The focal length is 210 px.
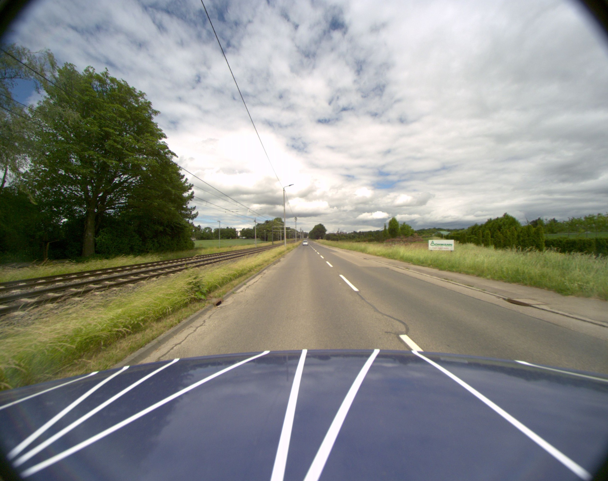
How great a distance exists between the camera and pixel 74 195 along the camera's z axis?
63.8 feet

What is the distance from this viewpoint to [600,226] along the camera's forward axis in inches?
801

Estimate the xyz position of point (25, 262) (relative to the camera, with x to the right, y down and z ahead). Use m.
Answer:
(-22.09, 1.56, 16.88)

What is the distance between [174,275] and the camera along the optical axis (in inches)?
458

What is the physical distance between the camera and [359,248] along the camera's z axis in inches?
1151

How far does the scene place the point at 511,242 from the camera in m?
19.0

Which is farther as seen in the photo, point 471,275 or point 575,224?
point 575,224

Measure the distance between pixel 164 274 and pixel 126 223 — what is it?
16.7 meters

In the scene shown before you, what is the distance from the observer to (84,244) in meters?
20.5

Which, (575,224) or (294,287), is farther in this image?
(575,224)

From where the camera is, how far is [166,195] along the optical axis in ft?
70.3

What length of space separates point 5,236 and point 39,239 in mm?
1895

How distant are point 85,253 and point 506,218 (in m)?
66.1

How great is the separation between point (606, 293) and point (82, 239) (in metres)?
32.5

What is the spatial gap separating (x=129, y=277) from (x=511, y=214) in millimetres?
60180

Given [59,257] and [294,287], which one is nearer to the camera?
[294,287]

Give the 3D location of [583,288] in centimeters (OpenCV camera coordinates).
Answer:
(749, 122, 574)

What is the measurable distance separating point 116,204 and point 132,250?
6.00 metres

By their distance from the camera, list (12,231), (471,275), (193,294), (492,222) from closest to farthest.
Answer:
(193,294) → (471,275) → (12,231) → (492,222)

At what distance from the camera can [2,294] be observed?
7362 millimetres

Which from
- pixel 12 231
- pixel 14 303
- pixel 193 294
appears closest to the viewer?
pixel 193 294

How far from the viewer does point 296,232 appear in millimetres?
61581

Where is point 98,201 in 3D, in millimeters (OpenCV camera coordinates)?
(-20089, -3976, 20782)
